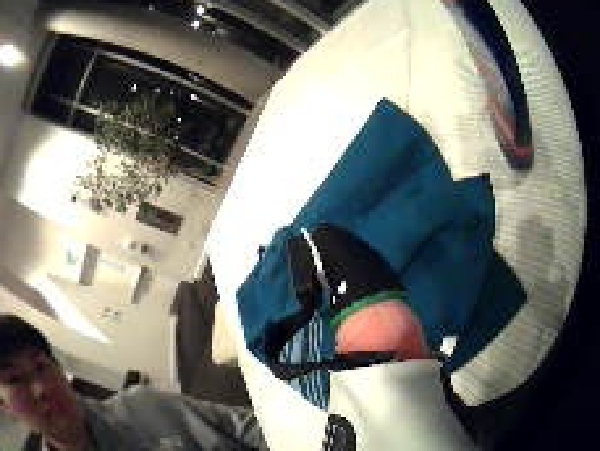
### How much more distant from the viewpoint is pixel column 119, row 234 than pixel column 98, row 365 in centimeters? Just the number.
80

### Pixel column 221, row 276 — depth in centimeters? Just the number.
63

### nearer the camera? pixel column 231, row 211 or pixel column 79, row 221
pixel column 231, row 211

### What depth does the camera see pixel column 168, row 197 at in centimeters? Just the number.
255

### Estimate how far pixel column 119, row 234 lies from pixel column 231, row 211 in the physical scene. (in centimeters) Just the number.
287

### Where along the depth axis is pixel column 134, row 234, counting from the camera in centimeters? Just the number.
241

